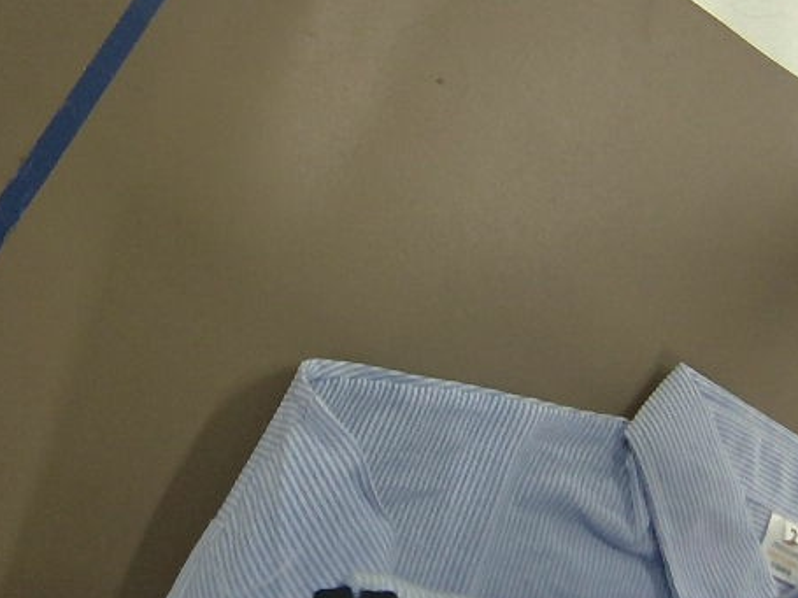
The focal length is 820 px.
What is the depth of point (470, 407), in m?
0.323
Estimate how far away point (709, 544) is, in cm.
34.2
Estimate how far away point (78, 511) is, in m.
0.272
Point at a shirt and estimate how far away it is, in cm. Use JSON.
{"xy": [463, 498], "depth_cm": 31.4}
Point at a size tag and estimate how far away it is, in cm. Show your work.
Position in the image: (786, 546)
Edge pixels: (776, 579), (797, 523)
Size in pixels = √((797 - 776)² + (579 - 523)²) = 60 px
Real size ≈ 2.6 cm
Distance = focal length × real size / size in pixels = 820 × 2.6 / 60 = 35.5 cm
